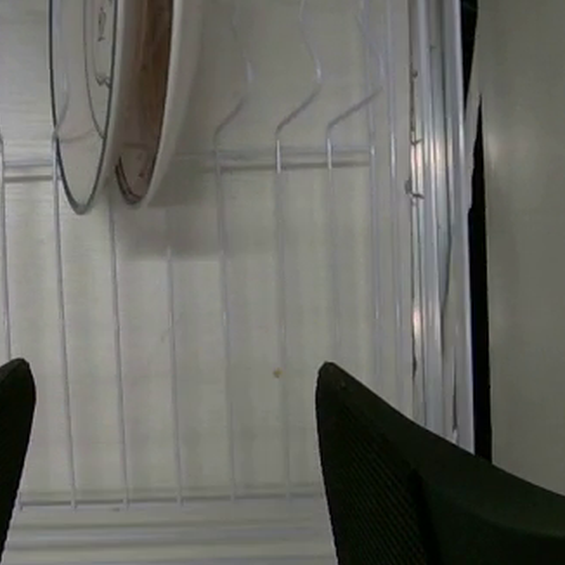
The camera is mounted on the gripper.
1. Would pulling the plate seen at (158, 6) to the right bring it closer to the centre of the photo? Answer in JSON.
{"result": "yes"}
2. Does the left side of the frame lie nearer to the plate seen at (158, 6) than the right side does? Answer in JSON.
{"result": "yes"}
